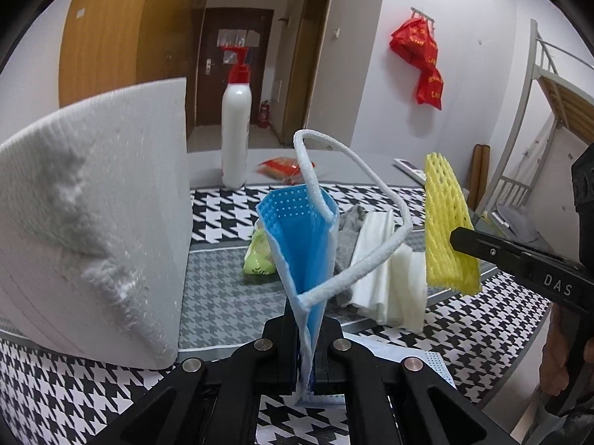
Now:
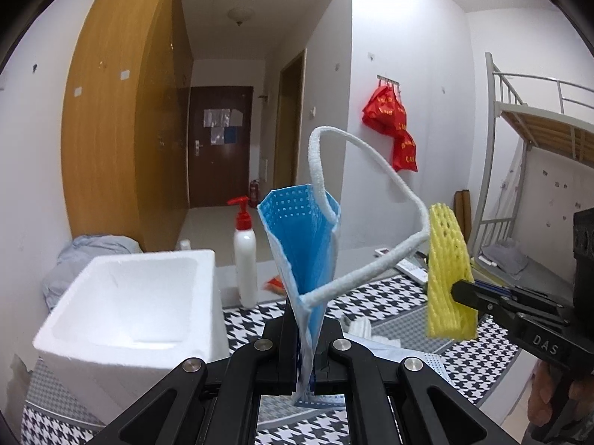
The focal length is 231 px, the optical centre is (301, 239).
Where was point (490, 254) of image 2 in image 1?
[504, 213]
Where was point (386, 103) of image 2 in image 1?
[417, 33]
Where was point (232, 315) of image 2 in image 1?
[209, 195]
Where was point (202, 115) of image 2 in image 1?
[216, 35]
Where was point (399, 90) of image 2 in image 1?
[433, 27]
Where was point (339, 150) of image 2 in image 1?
[361, 71]
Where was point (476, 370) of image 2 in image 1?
[510, 319]
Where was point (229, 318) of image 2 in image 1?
[204, 199]
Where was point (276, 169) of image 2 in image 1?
[291, 89]
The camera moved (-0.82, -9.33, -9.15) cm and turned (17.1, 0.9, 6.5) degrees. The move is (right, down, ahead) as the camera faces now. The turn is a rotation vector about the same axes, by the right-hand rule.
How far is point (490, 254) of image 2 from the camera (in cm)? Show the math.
Same point in image 1: (504, 213)
Lens distortion: too large to triangulate
Depth by eye: about 121.2 cm
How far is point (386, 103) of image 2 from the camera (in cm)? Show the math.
Same point in image 1: (417, 33)
Lens distortion: too large to triangulate
Depth by eye: about 119.9 cm
